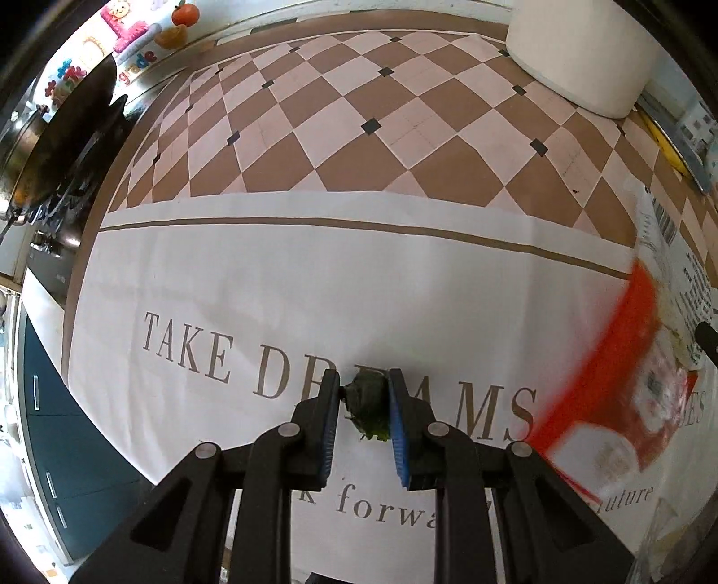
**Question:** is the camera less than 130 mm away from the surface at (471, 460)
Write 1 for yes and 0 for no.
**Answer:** 1

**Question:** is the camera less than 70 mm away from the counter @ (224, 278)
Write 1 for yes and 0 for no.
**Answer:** 0

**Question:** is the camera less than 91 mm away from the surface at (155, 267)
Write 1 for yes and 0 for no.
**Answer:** 0

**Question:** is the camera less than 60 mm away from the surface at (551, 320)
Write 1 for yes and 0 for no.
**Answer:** 0

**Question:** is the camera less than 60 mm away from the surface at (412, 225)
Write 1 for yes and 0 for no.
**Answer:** 0

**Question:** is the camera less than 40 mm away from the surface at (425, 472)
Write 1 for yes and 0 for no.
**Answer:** 0

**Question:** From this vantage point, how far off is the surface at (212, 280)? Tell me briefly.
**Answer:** In this image, the depth of the surface at (212, 280) is roughly 164 mm.

